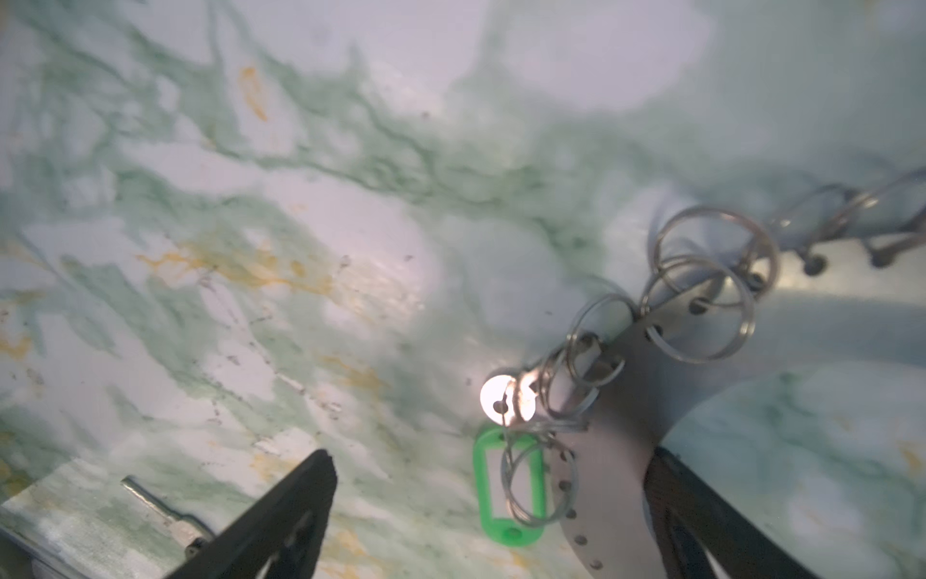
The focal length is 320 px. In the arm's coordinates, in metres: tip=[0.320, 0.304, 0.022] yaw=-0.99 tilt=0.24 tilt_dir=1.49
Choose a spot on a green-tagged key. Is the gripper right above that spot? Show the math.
Green-tagged key: at (509, 486)
Going straight down, the gripper lands at: (491, 437)
Offset right in the picture ≈ 0.006 m
Offset up in the picture ≈ -0.018 m
Picture right, in the arm's axes = (cos(yaw), sin(yaw)) = (cos(-0.99), sin(-0.99)) = (0.549, -0.836)
Picture up, in the arm's axes = (-sin(yaw), cos(yaw)) = (0.836, 0.549)
Move = offset right × picture right + offset up × picture up = 0.006 × (0.549, -0.836) + (-0.018) × (0.836, 0.549) = (-0.012, -0.015) m
New position = tip + move = (0.320, 0.304) + (-0.012, -0.015) = (0.308, 0.289) m
Length of the move = √((-0.012)² + (-0.015)²) = 0.019 m
Lined up (within 0.02 m)? 0.019 < 0.02, so yes
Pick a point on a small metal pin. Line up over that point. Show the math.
Small metal pin: at (160, 505)
Going straight down, the gripper lands at: (491, 437)
Offset right in the picture ≈ -0.168 m
Offset up in the picture ≈ -0.072 m
Picture right, in the arm's axes = (cos(yaw), sin(yaw)) = (cos(-0.99), sin(-0.99)) = (0.549, -0.836)
Picture up, in the arm's axes = (-sin(yaw), cos(yaw)) = (0.836, 0.549)
Move = offset right × picture right + offset up × picture up = -0.168 × (0.549, -0.836) + (-0.072) × (0.836, 0.549) = (-0.152, 0.101) m
New position = tip + move = (0.320, 0.304) + (-0.152, 0.101) = (0.168, 0.405) m
Length of the move = √((-0.152)² + 0.101²) = 0.182 m
Already lined up (within 0.02 m)? 0.182 ≥ 0.02, so no
